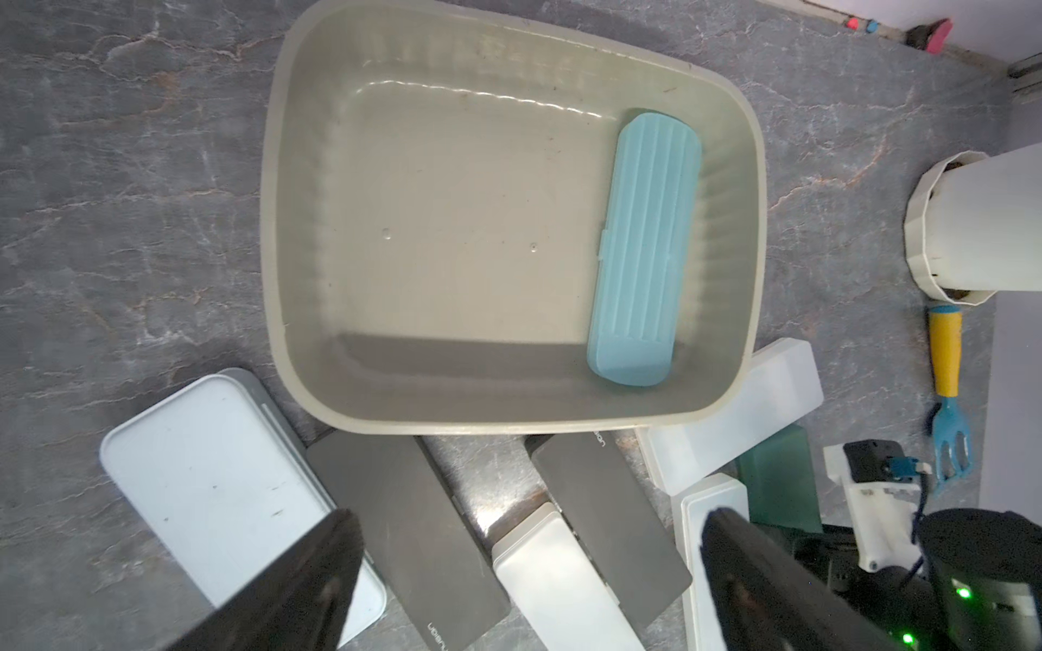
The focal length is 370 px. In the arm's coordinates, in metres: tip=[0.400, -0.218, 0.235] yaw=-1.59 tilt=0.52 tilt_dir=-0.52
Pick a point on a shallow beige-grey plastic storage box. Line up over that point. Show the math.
Shallow beige-grey plastic storage box: pixel (446, 118)
Spot straight below the gripper: (455, 383)
Offset right in the image ≈ -0.006 m
Offset up in the image ≈ 0.199 m
Image right, in the arm's axes = (cos(yaw), sin(yaw)) = (cos(-1.59), sin(-1.59)) = (-0.019, -1.000)
Image up, in the arm's axes = (-sin(yaw), cos(yaw)) = (1.000, -0.019)
Move = offset right × image right + offset up × image up = -0.006 × (-0.019, -1.000) + 0.199 × (1.000, -0.019) = (0.199, 0.002) m
Goal = tip + move = (0.400, -0.218) + (0.199, 0.002) = (0.599, -0.216) m
Length of the move = √(0.199² + 0.002²) = 0.199 m
Already lined up (within 0.02 m)? 0.199 ≥ 0.02, so no
